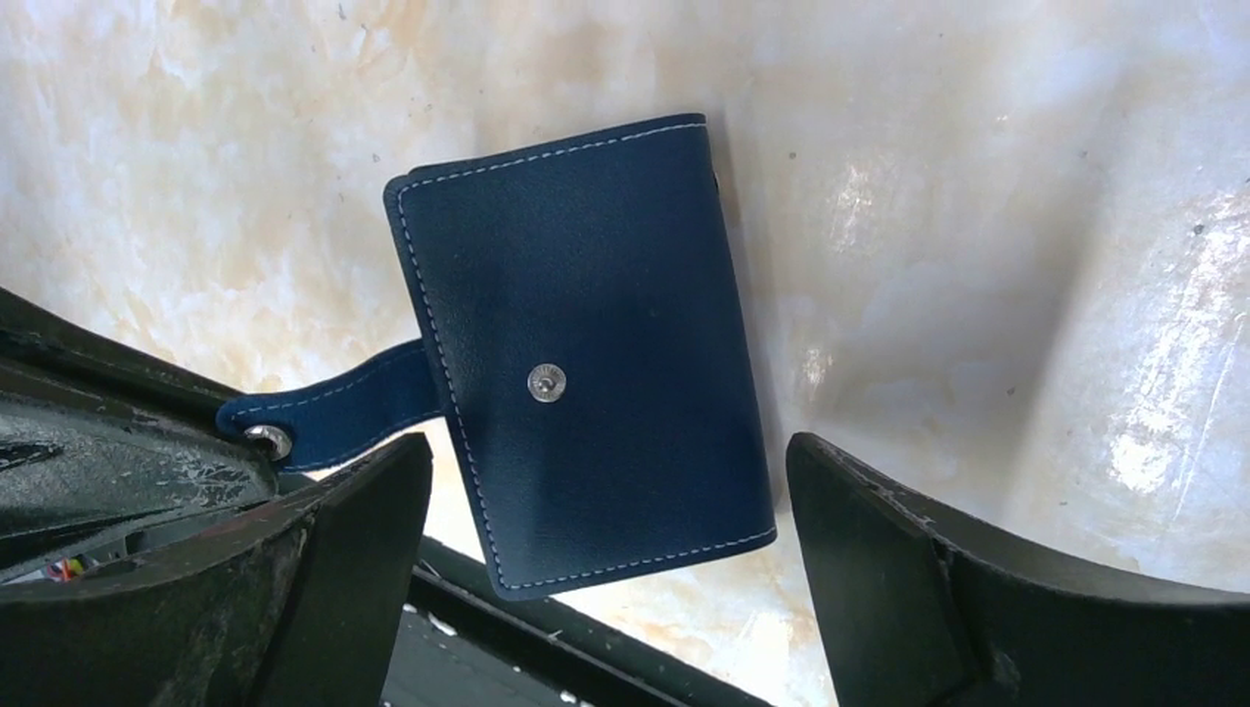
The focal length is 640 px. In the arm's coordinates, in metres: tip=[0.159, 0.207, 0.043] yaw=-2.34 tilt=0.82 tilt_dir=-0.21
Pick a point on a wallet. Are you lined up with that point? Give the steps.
Wallet: at (580, 361)
Where the gripper would land, going straight down: (610, 444)
Gap right in the image ≈ -0.007 m
Gap up in the image ≈ 0.019 m
Image right, in the arm's axes = (cos(yaw), sin(yaw)) = (cos(-2.34), sin(-2.34)) = (-0.696, -0.718)
Image up, in the arm's axes = (-sin(yaw), cos(yaw)) = (0.718, -0.696)
Move = gap right × image right + gap up × image up = -0.007 × (-0.696, -0.718) + 0.019 × (0.718, -0.696) = (0.019, -0.008) m
Target = tip + move = (0.159, 0.207) + (0.019, -0.008) = (0.178, 0.199) m
Distance to move = √(0.019² + (-0.008)²) = 0.021 m
Lined up (within 0.02 m)? 0.021 ≥ 0.02, so no
